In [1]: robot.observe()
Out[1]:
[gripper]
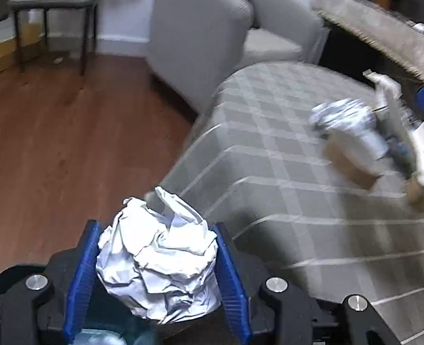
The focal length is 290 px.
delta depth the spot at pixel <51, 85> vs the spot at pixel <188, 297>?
about 106.0cm

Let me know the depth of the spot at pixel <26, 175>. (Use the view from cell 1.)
about 76.3cm

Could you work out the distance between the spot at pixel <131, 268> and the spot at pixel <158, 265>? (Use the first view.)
about 1.0cm

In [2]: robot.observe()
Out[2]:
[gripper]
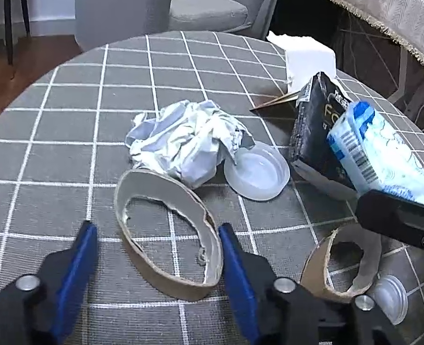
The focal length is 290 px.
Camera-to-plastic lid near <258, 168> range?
about 17.9cm

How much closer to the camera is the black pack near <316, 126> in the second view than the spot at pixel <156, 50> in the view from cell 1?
98.0cm

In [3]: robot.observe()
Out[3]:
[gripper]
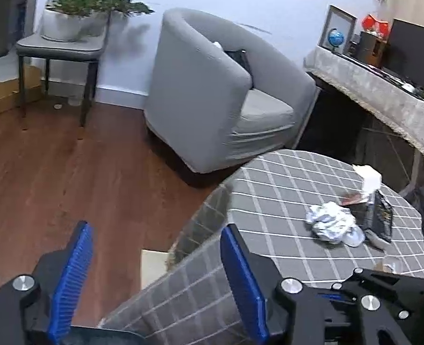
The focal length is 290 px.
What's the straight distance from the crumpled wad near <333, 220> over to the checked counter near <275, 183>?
about 11.7cm

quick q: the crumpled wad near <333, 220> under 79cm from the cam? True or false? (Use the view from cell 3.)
true

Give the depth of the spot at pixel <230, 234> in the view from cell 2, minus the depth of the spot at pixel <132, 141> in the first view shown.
-89.6cm

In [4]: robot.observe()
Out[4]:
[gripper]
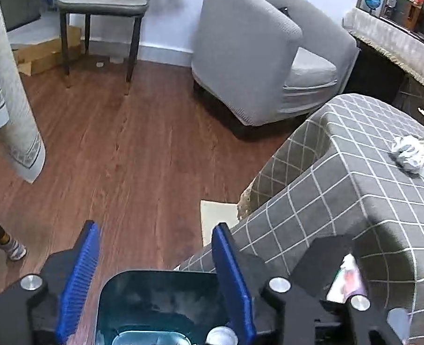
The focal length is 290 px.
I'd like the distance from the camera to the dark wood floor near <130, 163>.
about 96.0cm

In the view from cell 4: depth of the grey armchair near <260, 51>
about 98.3cm

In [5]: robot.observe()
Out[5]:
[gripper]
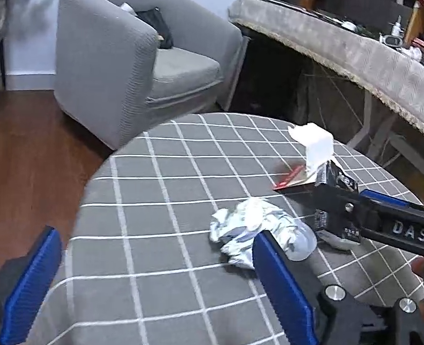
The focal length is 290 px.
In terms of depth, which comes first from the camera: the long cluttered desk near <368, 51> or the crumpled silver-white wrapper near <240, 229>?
the crumpled silver-white wrapper

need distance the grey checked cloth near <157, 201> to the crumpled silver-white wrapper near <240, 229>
about 7.7cm

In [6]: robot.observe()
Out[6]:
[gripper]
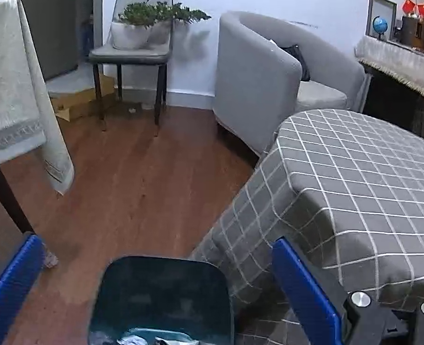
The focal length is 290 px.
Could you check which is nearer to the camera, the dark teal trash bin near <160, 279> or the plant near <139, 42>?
the dark teal trash bin

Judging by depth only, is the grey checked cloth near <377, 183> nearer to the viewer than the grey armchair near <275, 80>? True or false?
true

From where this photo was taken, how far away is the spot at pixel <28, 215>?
about 88.5cm

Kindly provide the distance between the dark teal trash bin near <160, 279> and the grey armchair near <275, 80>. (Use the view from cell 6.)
about 85.7cm

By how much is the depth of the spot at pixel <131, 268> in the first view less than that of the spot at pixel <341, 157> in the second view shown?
3.6cm

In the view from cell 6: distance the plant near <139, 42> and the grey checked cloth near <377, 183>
about 137.6cm

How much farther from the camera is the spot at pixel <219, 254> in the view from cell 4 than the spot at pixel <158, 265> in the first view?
2.1cm

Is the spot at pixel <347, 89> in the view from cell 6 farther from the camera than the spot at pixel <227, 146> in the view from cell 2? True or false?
true

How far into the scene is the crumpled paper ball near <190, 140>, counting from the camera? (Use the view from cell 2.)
about 13.2cm

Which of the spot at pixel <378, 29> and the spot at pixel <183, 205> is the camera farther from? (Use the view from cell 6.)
the spot at pixel <378, 29>

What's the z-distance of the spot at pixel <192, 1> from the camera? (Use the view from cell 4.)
about 144.8cm

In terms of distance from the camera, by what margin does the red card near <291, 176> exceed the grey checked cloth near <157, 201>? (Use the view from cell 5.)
about 7.8cm

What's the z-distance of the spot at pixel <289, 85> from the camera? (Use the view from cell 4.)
about 106.4cm

